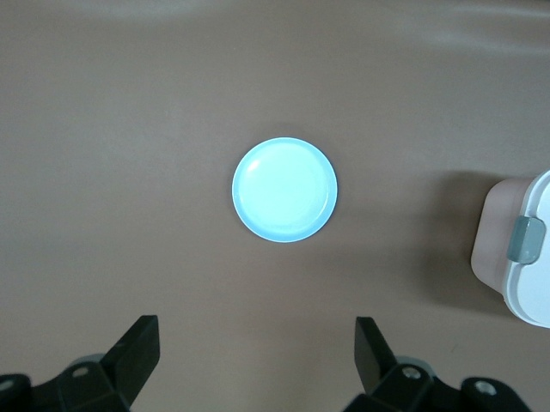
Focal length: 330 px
<question>Camera-to-surface at (377, 261) range (cm)? Roughly is fine. Leave out the unit.</question>
<answer>62</answer>
<question>What's the depth to the surface at (14, 340) (cm)? Roughly is fine. Leave out the unit.</question>
<answer>64</answer>
<question>Can you tell if the surface at (64, 397) is closer to the camera than the surface at (489, 71)?</question>
<answer>yes</answer>
<question>Along the viewing direction, how far away is the surface at (15, 71) (cm)? Roughly is fine. Leave out the unit.</question>
<answer>59</answer>
<question>Need depth of the surface at (70, 363) from the camera. I need it in cm. Roughly is fine. Leave out the unit.</question>
<answer>64</answer>
